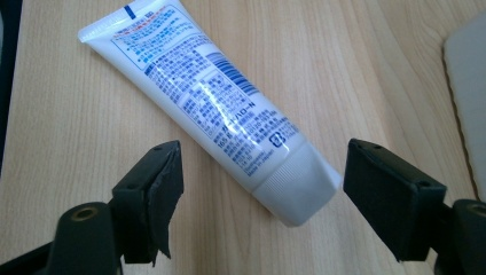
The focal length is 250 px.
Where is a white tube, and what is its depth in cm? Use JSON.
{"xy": [149, 38], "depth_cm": 13.6}
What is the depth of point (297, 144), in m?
0.111
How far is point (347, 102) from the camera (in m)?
0.164
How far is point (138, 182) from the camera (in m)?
0.066
